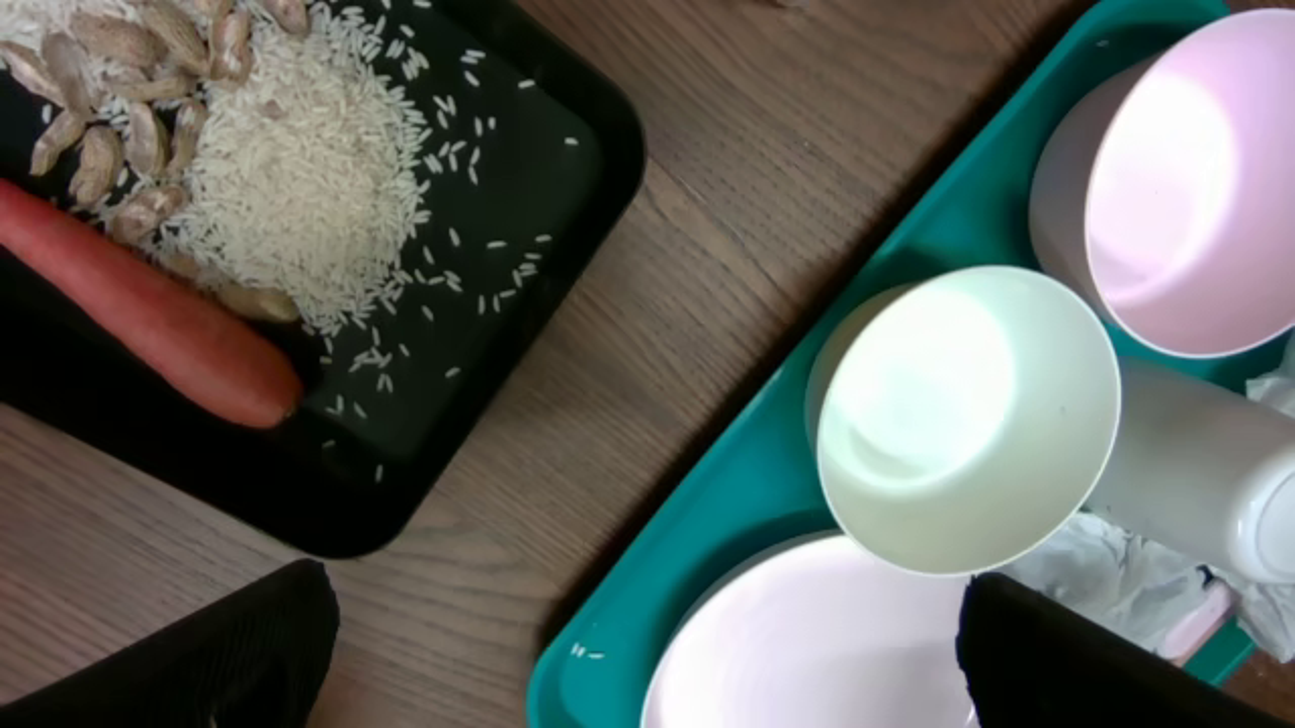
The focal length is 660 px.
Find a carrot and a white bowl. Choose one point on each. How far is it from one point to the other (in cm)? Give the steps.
Carrot: at (199, 346), depth ≈ 21.7 cm
White bowl: at (968, 415), depth ≈ 28.5 cm
Difference in the image plane ≈ 29.0 cm
Depth difference = 28.5 - 21.7 = 6.8 cm
Distance = √(difference in the image plane² + depth difference²) = √(29.0² + 6.8²) = 29.8 cm
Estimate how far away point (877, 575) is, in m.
0.303
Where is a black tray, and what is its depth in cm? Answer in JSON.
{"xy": [298, 488], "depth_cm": 24.8}
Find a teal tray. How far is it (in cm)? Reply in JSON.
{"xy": [743, 504], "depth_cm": 28.8}
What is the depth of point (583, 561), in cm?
28.7
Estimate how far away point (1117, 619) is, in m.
0.313
